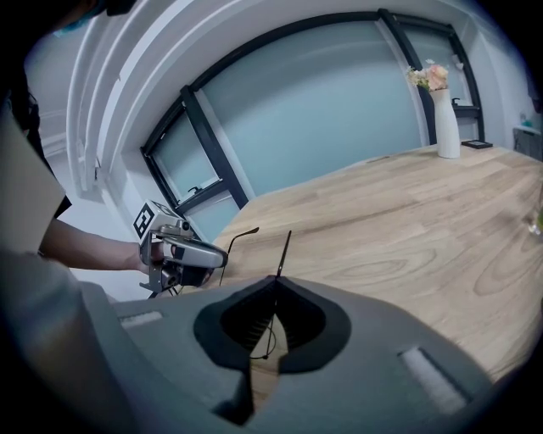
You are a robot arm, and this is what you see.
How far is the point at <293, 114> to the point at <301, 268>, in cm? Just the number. 98.5
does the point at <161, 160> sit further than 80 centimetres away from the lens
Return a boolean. True
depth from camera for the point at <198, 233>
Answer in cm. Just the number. 157.5
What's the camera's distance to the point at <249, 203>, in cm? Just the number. 69.7
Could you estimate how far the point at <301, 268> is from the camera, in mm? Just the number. 197
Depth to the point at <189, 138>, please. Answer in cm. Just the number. 97.7
